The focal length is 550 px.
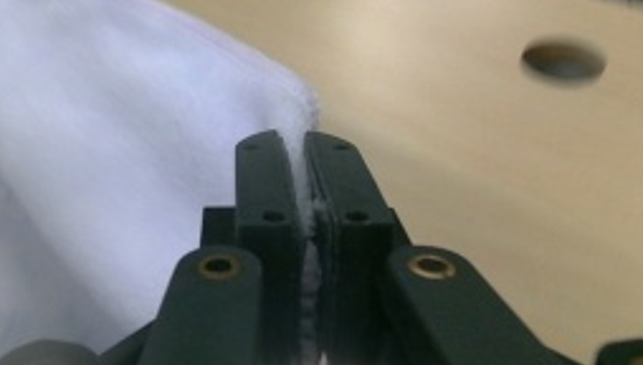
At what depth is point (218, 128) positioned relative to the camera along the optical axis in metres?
0.113

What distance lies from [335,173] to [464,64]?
0.325 meters

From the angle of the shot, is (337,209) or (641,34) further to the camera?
(641,34)

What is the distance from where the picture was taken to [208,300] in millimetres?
62

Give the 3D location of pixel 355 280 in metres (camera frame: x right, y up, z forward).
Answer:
(0.004, -0.013, 0.079)

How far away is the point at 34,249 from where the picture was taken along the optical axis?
314mm

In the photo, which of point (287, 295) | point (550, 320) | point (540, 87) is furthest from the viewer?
point (540, 87)

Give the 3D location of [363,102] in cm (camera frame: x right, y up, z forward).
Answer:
(2.7, 5.4, 37.6)

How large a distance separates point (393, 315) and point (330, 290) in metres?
0.013

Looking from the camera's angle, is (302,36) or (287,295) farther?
(302,36)

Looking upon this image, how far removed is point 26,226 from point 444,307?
1.080 ft

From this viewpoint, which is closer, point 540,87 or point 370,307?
point 370,307

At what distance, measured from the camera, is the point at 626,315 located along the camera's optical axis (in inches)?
10.59

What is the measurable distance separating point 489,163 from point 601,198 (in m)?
0.057

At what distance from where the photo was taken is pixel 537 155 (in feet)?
1.092

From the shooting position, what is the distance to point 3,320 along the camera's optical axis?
284mm

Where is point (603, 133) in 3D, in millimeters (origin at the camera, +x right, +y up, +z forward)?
(160, 29, 340)

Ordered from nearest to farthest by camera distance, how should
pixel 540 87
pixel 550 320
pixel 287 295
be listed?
pixel 287 295, pixel 550 320, pixel 540 87

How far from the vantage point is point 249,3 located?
475mm

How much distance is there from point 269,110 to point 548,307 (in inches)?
8.17

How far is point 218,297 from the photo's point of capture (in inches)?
2.48

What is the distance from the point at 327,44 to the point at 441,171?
0.491 ft

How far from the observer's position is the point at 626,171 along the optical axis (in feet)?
1.053
